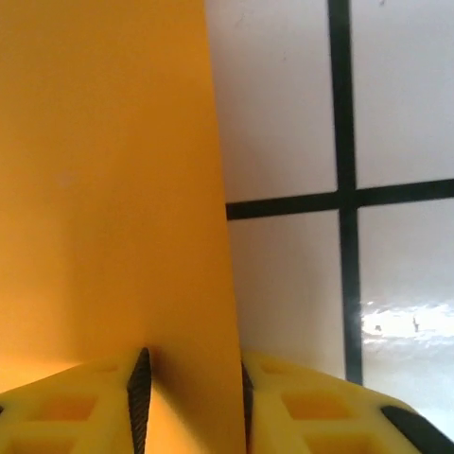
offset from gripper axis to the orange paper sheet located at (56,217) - 3.1 centimeters to the left, 3.6 centimeters up.
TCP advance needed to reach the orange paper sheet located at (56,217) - 1.0 centimeters.
